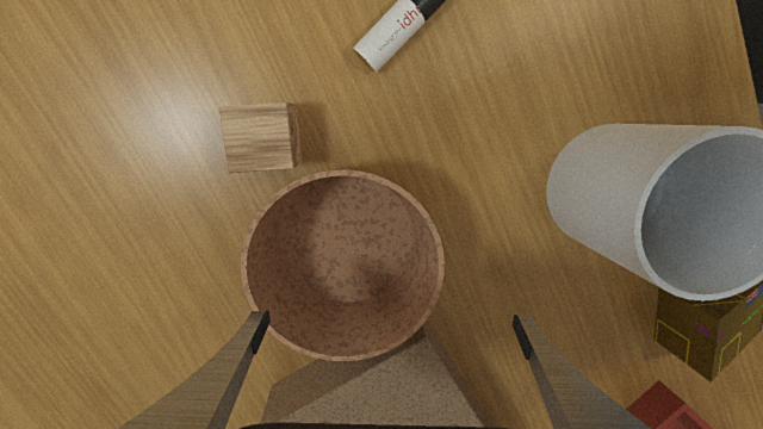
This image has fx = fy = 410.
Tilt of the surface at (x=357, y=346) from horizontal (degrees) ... 84 degrees
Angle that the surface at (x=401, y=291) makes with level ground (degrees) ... 83 degrees
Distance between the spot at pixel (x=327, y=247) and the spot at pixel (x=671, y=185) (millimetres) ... 220 mm
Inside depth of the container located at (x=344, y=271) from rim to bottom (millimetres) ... 54 mm
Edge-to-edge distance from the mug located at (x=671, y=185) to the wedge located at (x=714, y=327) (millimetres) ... 27 mm
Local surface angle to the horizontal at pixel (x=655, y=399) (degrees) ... 90 degrees
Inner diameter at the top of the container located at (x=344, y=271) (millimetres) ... 97 mm
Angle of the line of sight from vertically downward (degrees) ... 14 degrees
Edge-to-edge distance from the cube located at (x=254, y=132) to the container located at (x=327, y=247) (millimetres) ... 7 mm
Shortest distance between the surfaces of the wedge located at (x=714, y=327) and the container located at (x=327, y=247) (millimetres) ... 166 mm
